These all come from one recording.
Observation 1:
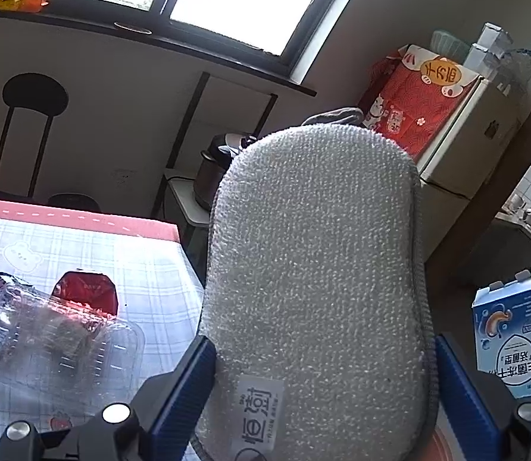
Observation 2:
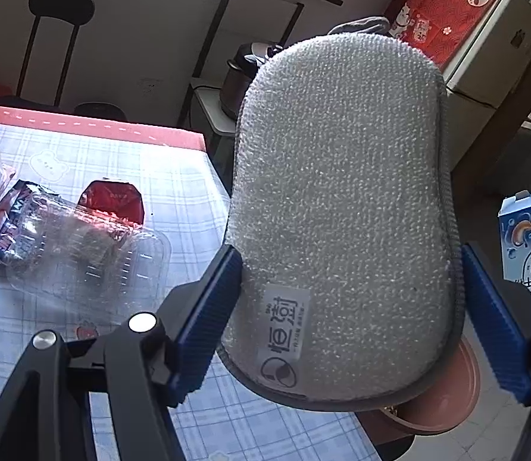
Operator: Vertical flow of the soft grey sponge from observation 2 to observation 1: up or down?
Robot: down
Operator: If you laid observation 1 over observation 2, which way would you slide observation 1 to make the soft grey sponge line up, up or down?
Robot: up
